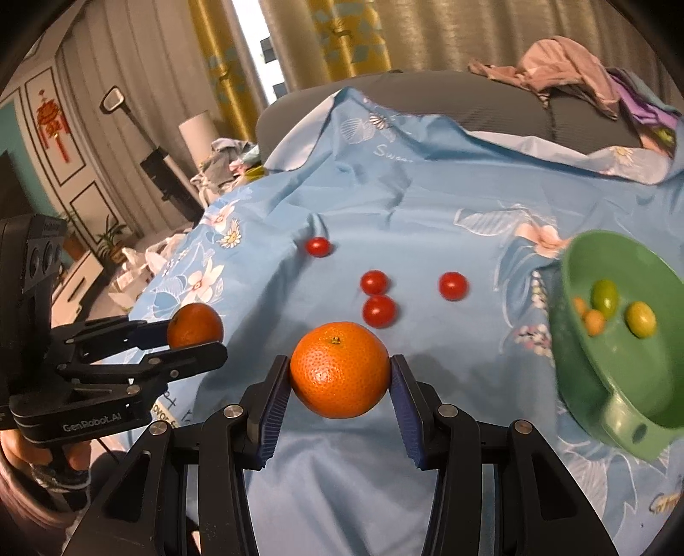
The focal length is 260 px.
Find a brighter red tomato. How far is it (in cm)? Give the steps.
Position in the image: (381, 307)
Opposite edges: (362, 311), (396, 311)
Apparent span = 396 - 362 = 34 px
Physical span: about 3.1 cm
Distance = focal length * physical span / apparent span = 260 * 3.1 / 34 = 23.7 cm
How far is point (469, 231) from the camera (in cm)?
28.6
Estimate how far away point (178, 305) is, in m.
0.34
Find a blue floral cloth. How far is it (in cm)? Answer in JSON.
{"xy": [411, 197], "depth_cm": 37.0}
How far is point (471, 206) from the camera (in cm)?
33.3
